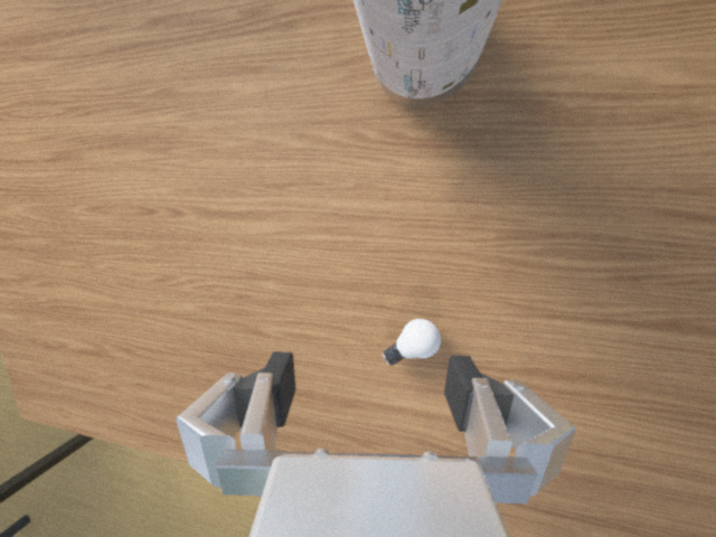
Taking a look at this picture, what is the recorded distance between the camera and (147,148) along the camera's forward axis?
0.223 m

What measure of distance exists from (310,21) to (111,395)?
1.379 feet

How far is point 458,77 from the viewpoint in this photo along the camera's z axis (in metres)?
0.145

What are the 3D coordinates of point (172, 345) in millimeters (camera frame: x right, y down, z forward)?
(-188, 78, 261)

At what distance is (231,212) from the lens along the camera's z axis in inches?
8.57

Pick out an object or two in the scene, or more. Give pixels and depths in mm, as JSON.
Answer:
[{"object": "bulb", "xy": [414, 342], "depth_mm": 178}]

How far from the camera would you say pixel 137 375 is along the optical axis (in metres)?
0.281

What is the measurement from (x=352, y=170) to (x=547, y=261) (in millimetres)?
149

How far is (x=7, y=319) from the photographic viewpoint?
12.18 inches

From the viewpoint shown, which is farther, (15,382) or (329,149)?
(15,382)

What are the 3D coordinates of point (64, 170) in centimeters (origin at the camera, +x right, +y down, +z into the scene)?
(-28.1, -9.4, 24.7)

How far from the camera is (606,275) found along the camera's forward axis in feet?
0.554

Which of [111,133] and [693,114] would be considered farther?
[111,133]

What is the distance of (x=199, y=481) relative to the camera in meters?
1.455

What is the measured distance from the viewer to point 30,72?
0.232 meters

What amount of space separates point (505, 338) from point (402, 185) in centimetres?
13.6

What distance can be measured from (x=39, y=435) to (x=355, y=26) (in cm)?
288.8

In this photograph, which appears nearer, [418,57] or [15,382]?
[418,57]
